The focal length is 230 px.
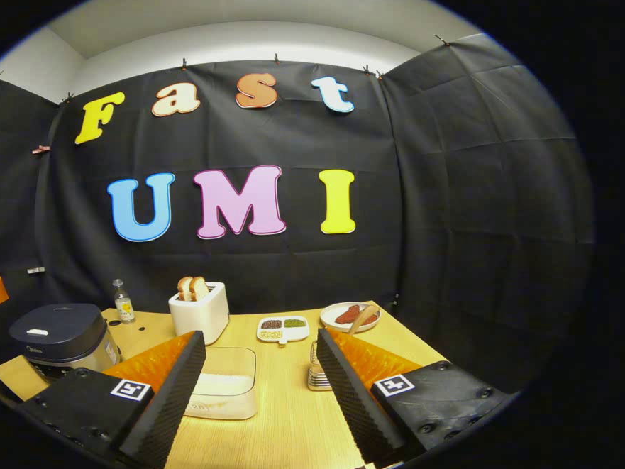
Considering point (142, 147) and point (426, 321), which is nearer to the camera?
point (142, 147)

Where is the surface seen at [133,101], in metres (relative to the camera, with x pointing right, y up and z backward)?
(-0.784, 0.739, -0.637)

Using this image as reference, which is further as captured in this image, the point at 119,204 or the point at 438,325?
the point at 438,325

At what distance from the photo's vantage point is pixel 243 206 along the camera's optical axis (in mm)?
864

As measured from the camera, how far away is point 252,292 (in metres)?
0.893

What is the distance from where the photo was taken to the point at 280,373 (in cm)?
43.1

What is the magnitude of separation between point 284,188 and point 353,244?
16.38 inches

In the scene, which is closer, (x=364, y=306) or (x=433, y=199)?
(x=364, y=306)

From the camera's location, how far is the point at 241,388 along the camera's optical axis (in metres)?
0.345

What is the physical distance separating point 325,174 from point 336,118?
14.03 inches

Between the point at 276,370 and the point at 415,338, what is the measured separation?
39.0 centimetres

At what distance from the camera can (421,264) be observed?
1014mm

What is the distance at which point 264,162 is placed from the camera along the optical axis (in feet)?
2.907

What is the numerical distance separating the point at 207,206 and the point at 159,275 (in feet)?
1.265

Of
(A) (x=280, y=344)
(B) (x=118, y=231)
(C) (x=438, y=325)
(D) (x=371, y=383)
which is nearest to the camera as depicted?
(D) (x=371, y=383)

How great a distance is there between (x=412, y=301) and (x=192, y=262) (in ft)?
3.439

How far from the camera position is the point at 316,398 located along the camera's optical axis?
340mm

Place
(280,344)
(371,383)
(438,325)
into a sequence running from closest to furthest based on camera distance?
1. (371,383)
2. (280,344)
3. (438,325)

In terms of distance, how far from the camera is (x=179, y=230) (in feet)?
2.572

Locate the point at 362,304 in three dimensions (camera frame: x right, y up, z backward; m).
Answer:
(0.194, -0.283, -0.784)

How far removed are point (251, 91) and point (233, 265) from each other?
0.913 metres

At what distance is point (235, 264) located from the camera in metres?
0.864

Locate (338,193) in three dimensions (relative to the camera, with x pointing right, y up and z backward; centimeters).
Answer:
(11.8, 20.3, -99.2)
